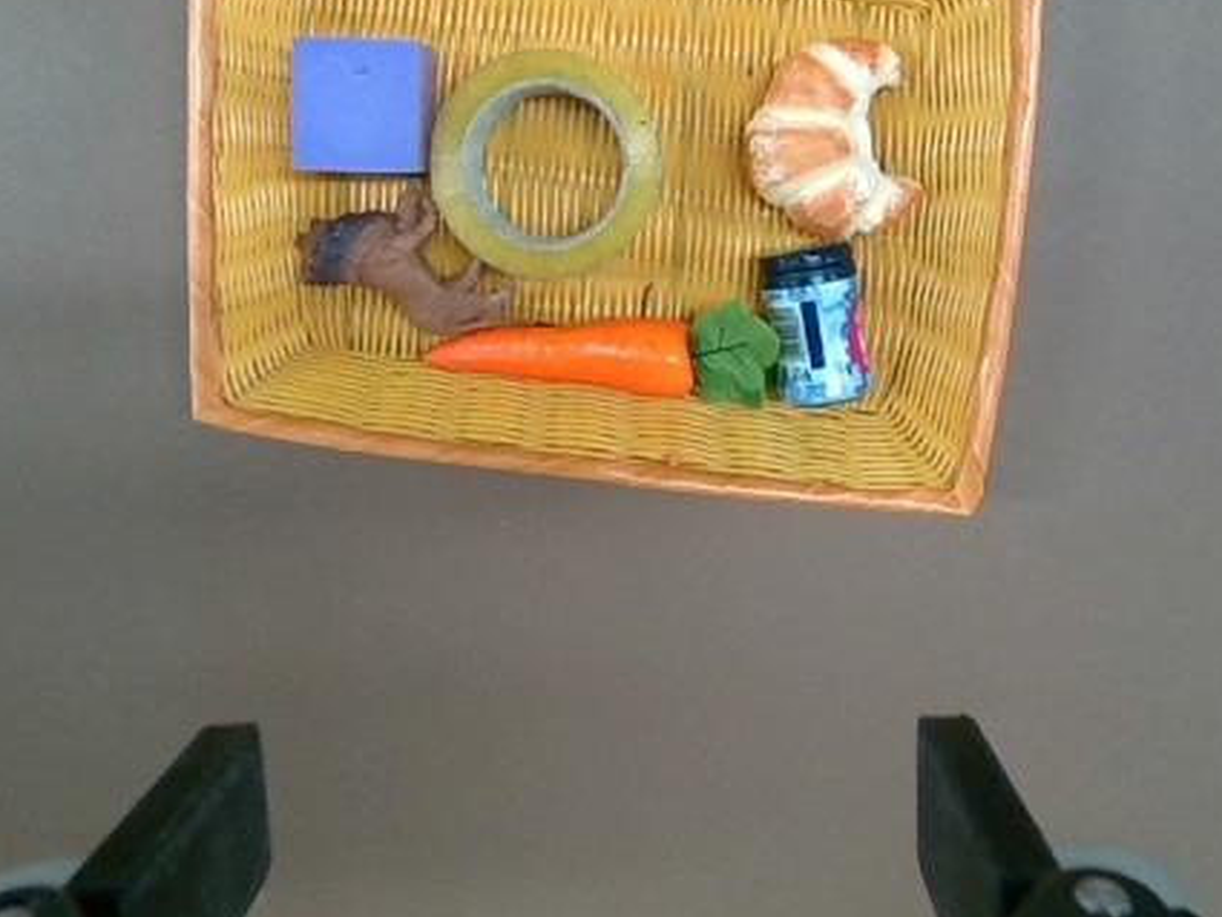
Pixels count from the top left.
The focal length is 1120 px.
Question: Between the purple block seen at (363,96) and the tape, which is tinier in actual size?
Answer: the purple block

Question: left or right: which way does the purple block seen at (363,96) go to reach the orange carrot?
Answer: right

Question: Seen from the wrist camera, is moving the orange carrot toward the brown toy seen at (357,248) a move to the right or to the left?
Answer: left

